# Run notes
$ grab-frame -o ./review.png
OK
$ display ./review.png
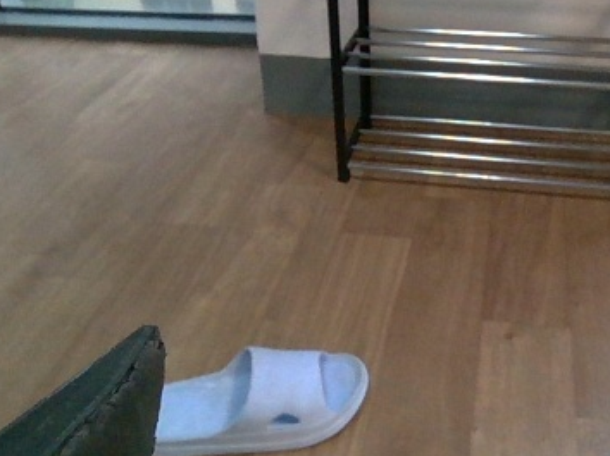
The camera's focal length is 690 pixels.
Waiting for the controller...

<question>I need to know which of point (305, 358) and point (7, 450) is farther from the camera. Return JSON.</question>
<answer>{"answer": "point (305, 358)"}</answer>
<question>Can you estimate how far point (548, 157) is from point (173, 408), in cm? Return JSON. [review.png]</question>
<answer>{"answer_cm": 75.2}</answer>
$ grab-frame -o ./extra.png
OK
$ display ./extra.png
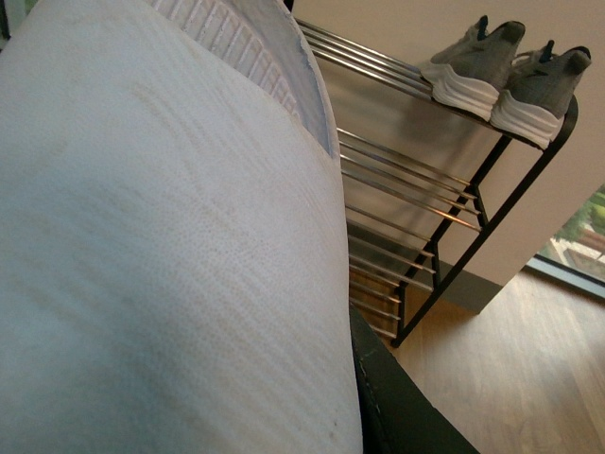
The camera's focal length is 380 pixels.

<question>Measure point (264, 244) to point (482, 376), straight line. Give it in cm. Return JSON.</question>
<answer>{"answer_cm": 92.9}</answer>
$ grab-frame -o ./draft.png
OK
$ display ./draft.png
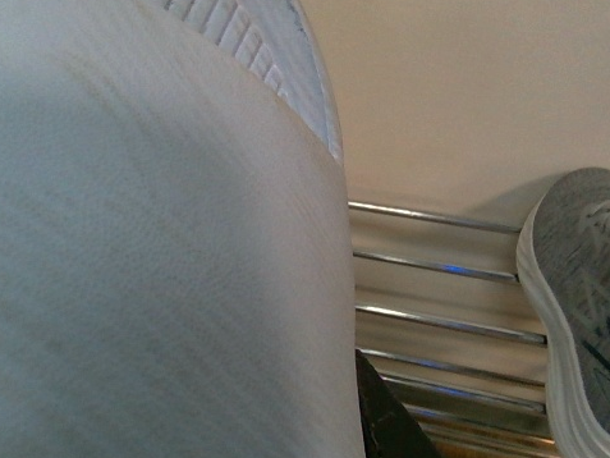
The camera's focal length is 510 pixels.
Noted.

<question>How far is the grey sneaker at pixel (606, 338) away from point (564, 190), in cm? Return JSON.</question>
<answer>{"answer_cm": 15.8}</answer>
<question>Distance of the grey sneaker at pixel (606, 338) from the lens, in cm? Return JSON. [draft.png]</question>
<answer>{"answer_cm": 29.4}</answer>
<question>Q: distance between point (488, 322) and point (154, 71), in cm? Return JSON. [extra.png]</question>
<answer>{"answer_cm": 109.4}</answer>
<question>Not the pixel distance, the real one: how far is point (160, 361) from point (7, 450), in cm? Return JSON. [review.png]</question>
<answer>{"answer_cm": 2.7}</answer>
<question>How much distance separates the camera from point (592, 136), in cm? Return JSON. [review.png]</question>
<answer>{"answer_cm": 119.9}</answer>
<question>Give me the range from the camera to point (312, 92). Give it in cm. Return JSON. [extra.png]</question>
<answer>{"answer_cm": 9.2}</answer>
